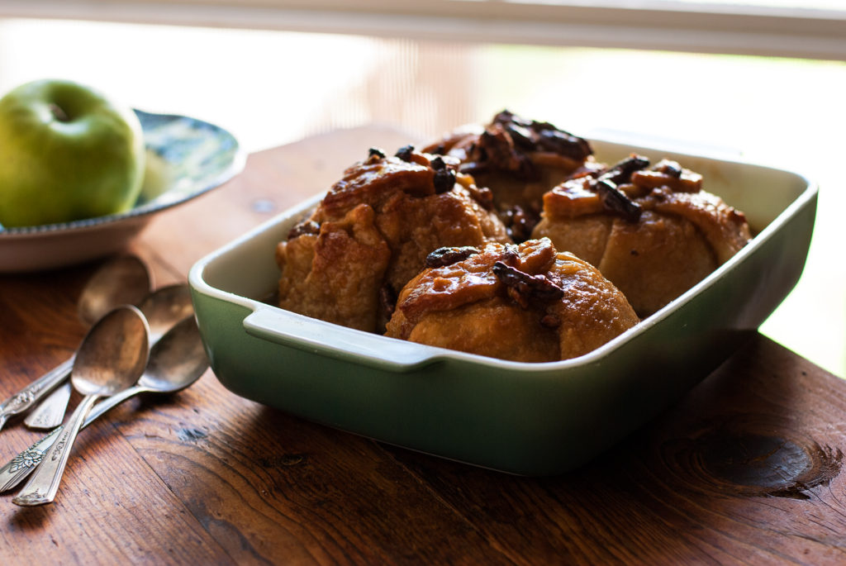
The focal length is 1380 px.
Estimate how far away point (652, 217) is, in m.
0.623
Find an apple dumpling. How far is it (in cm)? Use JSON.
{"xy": [511, 304], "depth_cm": 54.1}
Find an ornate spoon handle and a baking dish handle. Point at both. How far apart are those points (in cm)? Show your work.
Ornate spoon handle: at (54, 460), depth ≈ 57.0 cm
Baking dish handle: at (337, 341), depth ≈ 52.2 cm
Gap in the image plane ≈ 13.0 cm
Depth gap = 57.0 - 52.2 = 4.8 cm
Total distance = √(gap in the image plane² + depth gap²) = √(13.0² + 4.8²) = 13.9 cm
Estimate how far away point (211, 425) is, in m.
0.602
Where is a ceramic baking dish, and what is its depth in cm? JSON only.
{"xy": [489, 386], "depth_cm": 50.5}
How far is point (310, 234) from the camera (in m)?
0.617
